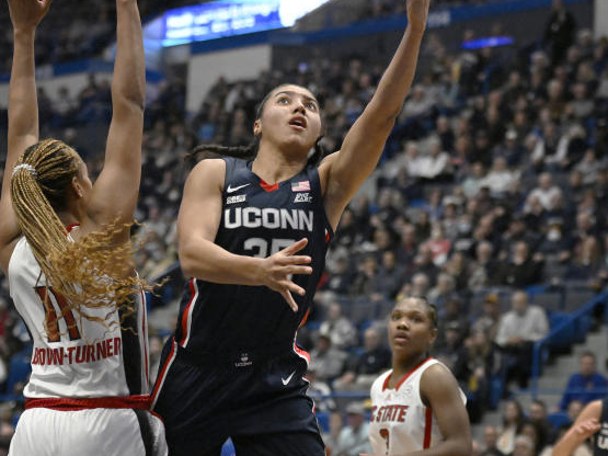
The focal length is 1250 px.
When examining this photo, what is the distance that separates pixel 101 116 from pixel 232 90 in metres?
2.65

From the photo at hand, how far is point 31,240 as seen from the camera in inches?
148

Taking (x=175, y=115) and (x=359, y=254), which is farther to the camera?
(x=175, y=115)

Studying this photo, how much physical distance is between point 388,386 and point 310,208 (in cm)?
190

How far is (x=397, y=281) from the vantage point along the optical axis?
14993 millimetres

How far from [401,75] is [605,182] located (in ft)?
35.9

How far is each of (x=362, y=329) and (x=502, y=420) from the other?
8.51 feet

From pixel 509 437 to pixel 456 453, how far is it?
5745 mm

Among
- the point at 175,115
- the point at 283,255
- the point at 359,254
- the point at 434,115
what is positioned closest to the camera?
the point at 283,255

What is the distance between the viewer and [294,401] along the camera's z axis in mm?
4359

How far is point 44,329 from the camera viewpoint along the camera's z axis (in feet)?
12.6

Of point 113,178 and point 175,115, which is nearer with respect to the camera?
point 113,178

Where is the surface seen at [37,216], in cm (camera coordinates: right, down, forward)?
(-81, -4, 381)

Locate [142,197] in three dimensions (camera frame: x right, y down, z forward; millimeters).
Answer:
(-2643, -494, 20512)

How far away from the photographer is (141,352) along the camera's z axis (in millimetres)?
3885

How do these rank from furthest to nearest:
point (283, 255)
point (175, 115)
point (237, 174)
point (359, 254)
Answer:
1. point (175, 115)
2. point (359, 254)
3. point (237, 174)
4. point (283, 255)

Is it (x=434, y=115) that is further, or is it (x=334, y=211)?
(x=434, y=115)

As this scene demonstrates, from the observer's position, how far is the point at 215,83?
78.2ft

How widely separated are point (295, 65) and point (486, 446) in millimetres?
13592

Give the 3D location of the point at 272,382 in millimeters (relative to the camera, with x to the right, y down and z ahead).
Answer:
(-109, 526, 4286)

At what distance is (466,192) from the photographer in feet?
54.6

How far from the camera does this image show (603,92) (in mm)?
16997

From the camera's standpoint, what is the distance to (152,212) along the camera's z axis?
63.6 ft
